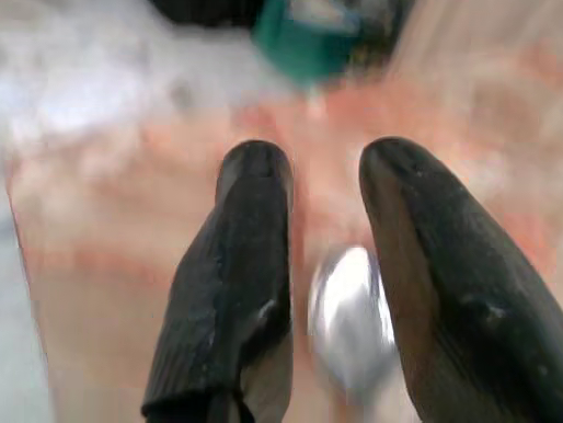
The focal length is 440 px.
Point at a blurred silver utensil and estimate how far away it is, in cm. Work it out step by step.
Pixel: (352, 323)
Edges: (330, 249), (366, 400)
Apparent span = sqrt((366 - 330)^2 + (400 - 249)^2) = 155 px
Physical span ≈ 6.9 cm
Distance from the camera = focal length * physical span / apparent span = 440 * 6.9 / 155 = 19.6 cm
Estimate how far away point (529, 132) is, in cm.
35.3
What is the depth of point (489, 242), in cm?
6.2
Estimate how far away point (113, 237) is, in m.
0.203
